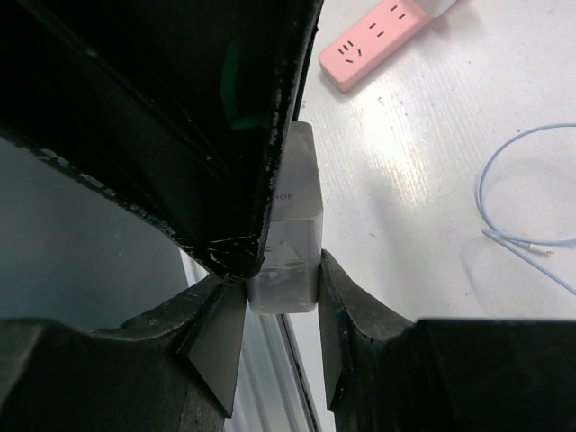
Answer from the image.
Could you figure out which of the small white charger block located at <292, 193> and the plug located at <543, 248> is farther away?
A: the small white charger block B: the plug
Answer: B
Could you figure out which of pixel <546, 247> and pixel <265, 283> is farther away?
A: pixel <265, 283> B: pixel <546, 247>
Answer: B
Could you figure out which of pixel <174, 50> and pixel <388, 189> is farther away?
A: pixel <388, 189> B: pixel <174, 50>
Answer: A
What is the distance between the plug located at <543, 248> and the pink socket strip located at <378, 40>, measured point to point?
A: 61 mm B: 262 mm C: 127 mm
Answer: B
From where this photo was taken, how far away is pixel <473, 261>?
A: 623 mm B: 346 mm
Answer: B
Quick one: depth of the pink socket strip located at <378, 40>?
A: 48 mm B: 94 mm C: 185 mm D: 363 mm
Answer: D
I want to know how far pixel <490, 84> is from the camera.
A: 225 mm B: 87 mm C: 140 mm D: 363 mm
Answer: D
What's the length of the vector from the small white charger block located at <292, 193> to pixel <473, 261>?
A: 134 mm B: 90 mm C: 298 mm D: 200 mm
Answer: C
